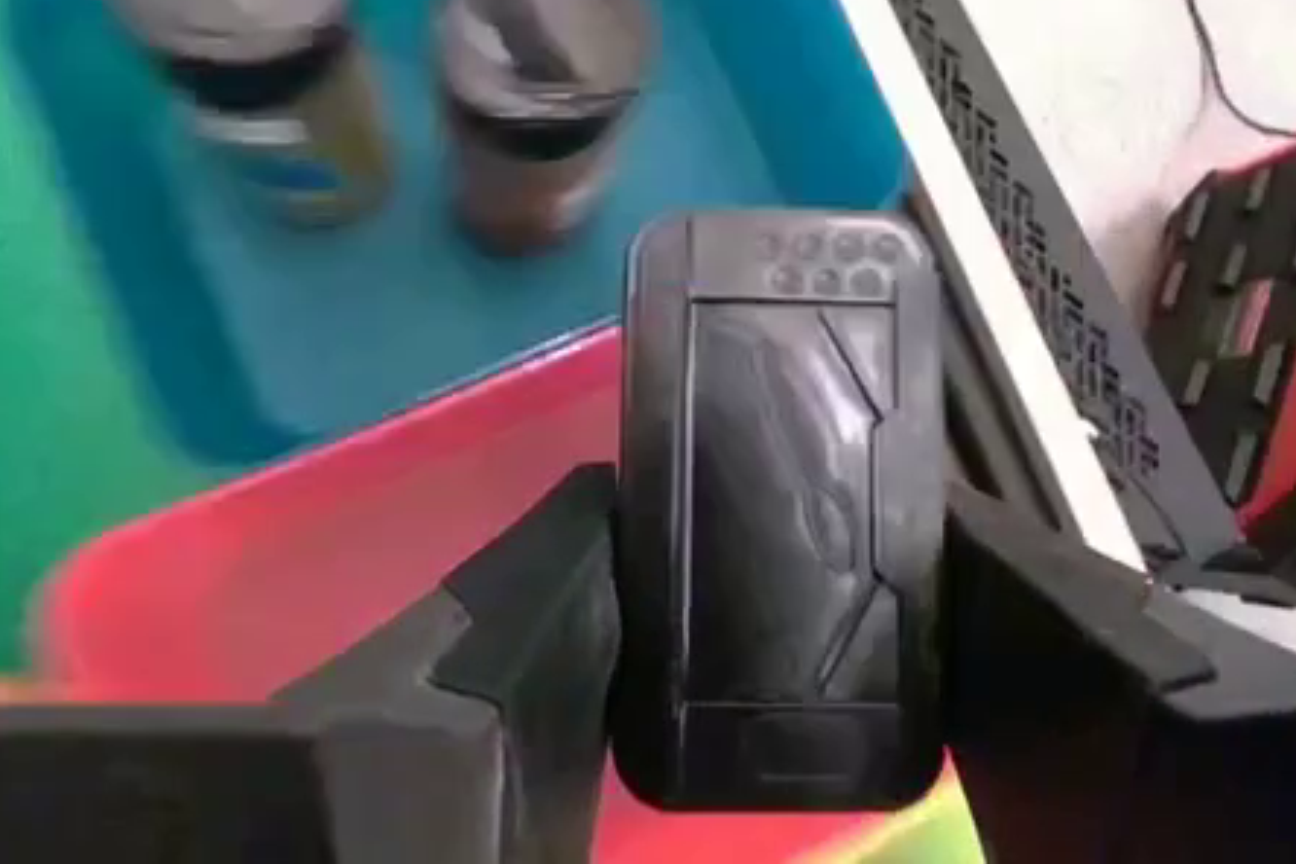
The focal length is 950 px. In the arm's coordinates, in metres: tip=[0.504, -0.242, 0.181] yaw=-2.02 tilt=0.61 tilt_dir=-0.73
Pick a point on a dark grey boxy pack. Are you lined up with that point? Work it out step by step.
Dark grey boxy pack: pixel (774, 500)
Spot straight below the gripper: (760, 505)
Gap right in the picture ≈ -0.005 m
Gap up in the picture ≈ -0.001 m
Picture right, in the arm's axes = (cos(yaw), sin(yaw)) = (cos(-2.02), sin(-2.02)) = (-0.434, -0.901)
Picture up, in the arm's axes = (-sin(yaw), cos(yaw)) = (0.901, -0.434)
Move = gap right × picture right + gap up × picture up = -0.005 × (-0.434, -0.901) + (-0.001) × (0.901, -0.434) = (0.001, 0.005) m
Target = tip + move = (0.504, -0.242) + (0.001, 0.005) = (0.505, -0.237) m
Distance to move = √(0.001² + 0.005²) = 0.005 m
Lined up (within 0.02 m)? 0.005 < 0.02, so yes
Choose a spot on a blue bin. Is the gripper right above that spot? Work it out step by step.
Blue bin: pixel (401, 252)
Spot straight below the gripper: (760, 505)
Gap right in the picture ≈ -0.057 m
Gap up in the picture ≈ 0.082 m
Picture right, in the arm's axes = (cos(yaw), sin(yaw)) = (cos(-2.02), sin(-2.02)) = (-0.434, -0.901)
Picture up, in the arm's axes = (-sin(yaw), cos(yaw)) = (0.901, -0.434)
Move = gap right × picture right + gap up × picture up = -0.057 × (-0.434, -0.901) + 0.082 × (0.901, -0.434) = (0.099, 0.016) m
Target = tip + move = (0.504, -0.242) + (0.099, 0.016) = (0.603, -0.226) m
Distance to move = √(0.099² + 0.016²) = 0.100 m
Lined up (within 0.02 m)? 0.100 ≥ 0.02, so no
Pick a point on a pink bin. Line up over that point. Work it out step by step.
Pink bin: pixel (284, 602)
Spot straight below the gripper: (760, 505)
Gap right in the picture ≈ -0.083 m
Gap up in the picture ≈ -0.018 m
Picture right, in the arm's axes = (cos(yaw), sin(yaw)) = (cos(-2.02), sin(-2.02)) = (-0.434, -0.901)
Picture up, in the arm's axes = (-sin(yaw), cos(yaw)) = (0.901, -0.434)
Move = gap right × picture right + gap up × picture up = -0.083 × (-0.434, -0.901) + (-0.018) × (0.901, -0.434) = (0.020, 0.083) m
Target = tip + move = (0.504, -0.242) + (0.020, 0.083) = (0.524, -0.159) m
Distance to move = √(0.020² + 0.083²) = 0.085 m
Lined up already (within 0.02 m)? 0.085 ≥ 0.02, so no
